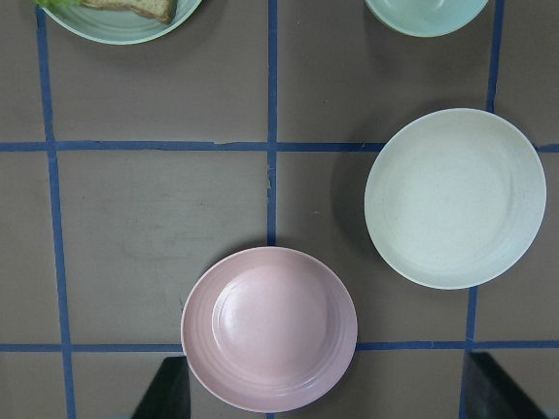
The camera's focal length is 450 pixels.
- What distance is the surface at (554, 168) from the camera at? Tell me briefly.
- The depth of the surface at (554, 168) is 51.0 cm.
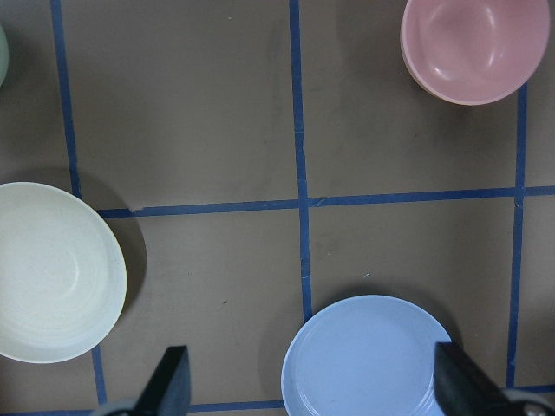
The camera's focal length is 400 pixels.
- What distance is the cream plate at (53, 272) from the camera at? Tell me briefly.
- The depth of the cream plate at (53, 272) is 44.8 cm.
